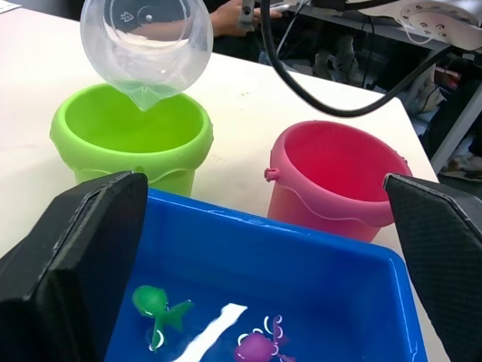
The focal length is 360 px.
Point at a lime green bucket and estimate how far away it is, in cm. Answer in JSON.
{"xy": [92, 146], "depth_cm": 24.9}
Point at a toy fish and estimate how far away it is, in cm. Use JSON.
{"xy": [255, 350], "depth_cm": 20.9}
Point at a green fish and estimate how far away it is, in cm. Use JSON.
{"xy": [149, 299], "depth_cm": 22.2}
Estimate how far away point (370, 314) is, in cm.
22.5
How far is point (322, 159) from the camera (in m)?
0.34
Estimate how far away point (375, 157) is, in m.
0.32
